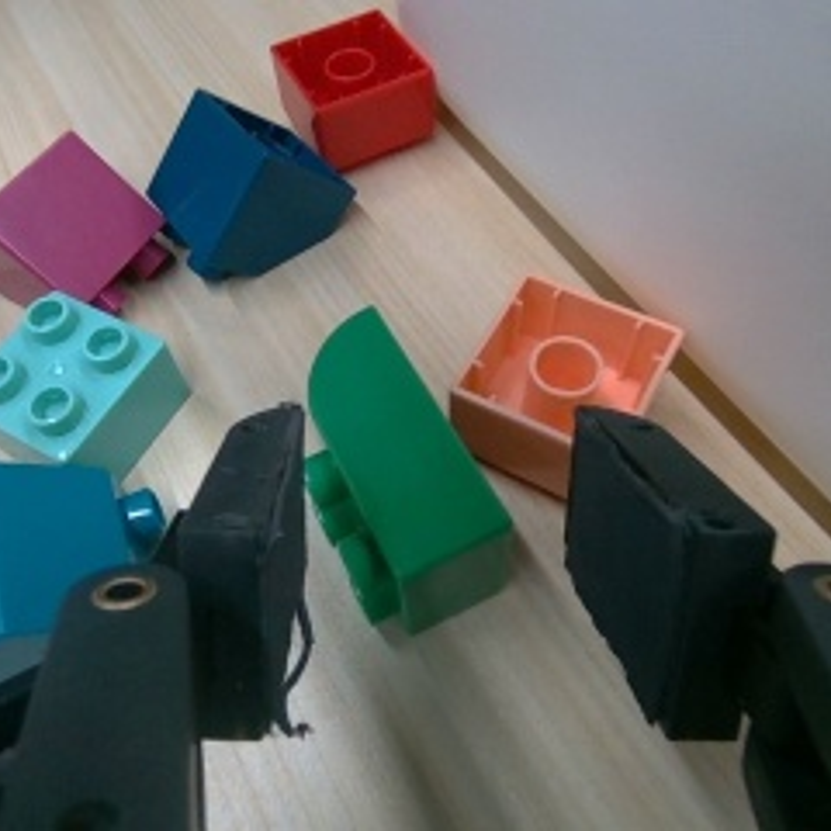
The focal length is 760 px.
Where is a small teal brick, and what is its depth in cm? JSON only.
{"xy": [74, 392], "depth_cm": 14.1}
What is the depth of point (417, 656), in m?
0.132
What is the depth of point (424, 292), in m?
0.175
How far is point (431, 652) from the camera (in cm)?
13.2
